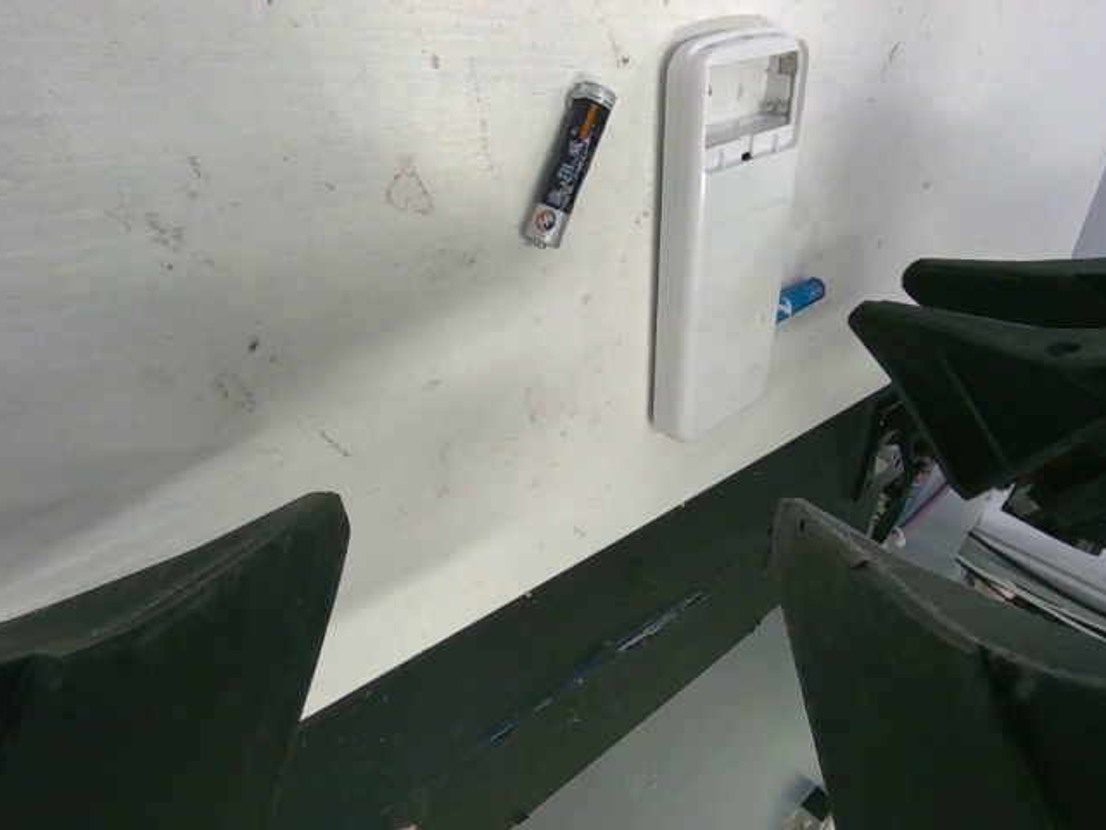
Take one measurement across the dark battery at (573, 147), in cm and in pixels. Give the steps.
Real size: about 4.3 cm
Edge pixels: (541, 246), (595, 84)
Size in pixels = sqrt((595 - 541)^2 + (246 - 84)^2) = 171 px
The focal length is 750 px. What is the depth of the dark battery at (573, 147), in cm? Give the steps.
Distance = focal length * real size / size in pixels = 750 * 4.3 / 171 = 18.9 cm
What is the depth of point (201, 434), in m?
0.160
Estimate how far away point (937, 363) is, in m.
0.261
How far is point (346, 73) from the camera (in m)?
0.151
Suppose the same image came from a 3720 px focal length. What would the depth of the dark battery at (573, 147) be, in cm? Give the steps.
Distance = focal length * real size / size in pixels = 3720 * 4.3 / 171 = 93.5 cm
